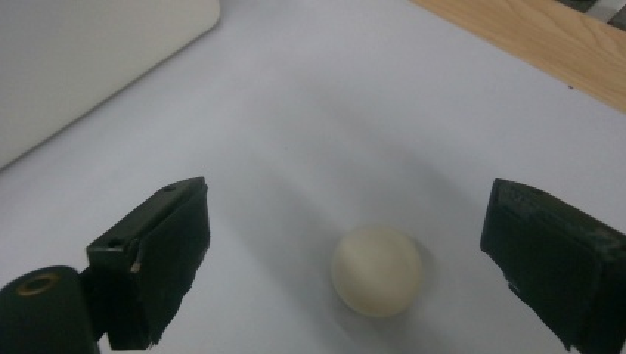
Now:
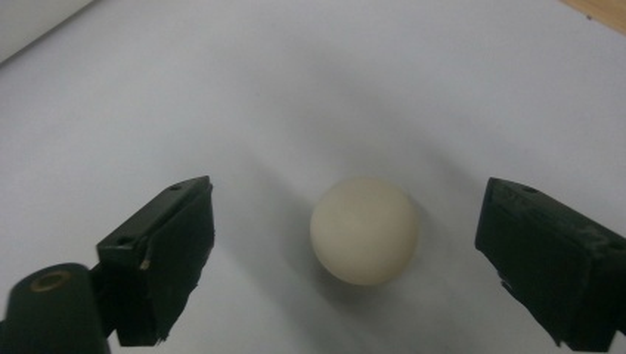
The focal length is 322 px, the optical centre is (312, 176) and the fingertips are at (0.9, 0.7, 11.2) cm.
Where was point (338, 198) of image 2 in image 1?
[355, 238]
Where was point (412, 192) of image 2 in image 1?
[418, 235]
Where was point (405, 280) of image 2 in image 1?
[413, 316]
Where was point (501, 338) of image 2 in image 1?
out of view
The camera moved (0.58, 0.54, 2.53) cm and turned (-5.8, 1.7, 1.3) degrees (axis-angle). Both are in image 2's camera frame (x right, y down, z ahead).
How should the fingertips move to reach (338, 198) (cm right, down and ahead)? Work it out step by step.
Match in image 1: (355, 238)
Lens distortion: small
With the camera's turn undone = (355, 238) rotated by (5.8, -1.7, -1.3) degrees = (346, 204)
Shift in x = 346 − 338 = 8 px, too small to triangulate
Depth by eye ≈ 13.6 cm
Right of the camera = (x − centre x) × depth / focal length = (338 − 312) × 13.6 / 322 = 1.1 cm
Down from the camera = (y − centre y) × depth / focal length = (198 − 176) × 13.6 / 322 = 0.9 cm
Offset = (right, down, depth) − fingertips = (1.1, 0.9, 13.6) − (0.9, 0.7, 11.2) = (0.2, 0.2, 2.4) cm
Between the fingers? no
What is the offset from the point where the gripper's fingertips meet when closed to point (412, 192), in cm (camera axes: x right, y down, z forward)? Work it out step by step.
Match in image 1: (418, 235)
Lens distortion: small
With the camera's turn undone = (418, 235) rotated by (5.8, -1.7, -1.3) degrees = (407, 199)
Shift in y = 199 − 192 = 7 px, too small to triangulate
Depth by eye ≈ 14.7 cm
Right of the camera = (x − centre x) × depth / focal length = (412 − 312) × 14.7 / 322 = 4.6 cm
Down from the camera = (y − centre y) × depth / focal length = (192 − 176) × 14.7 / 322 = 0.7 cm
Offset = (right, down, depth) − fingertips = (4.6, 0.7, 14.7) − (0.9, 0.7, 11.2) = (3.7, 0.0, 3.5) cm
Between the fingers? no
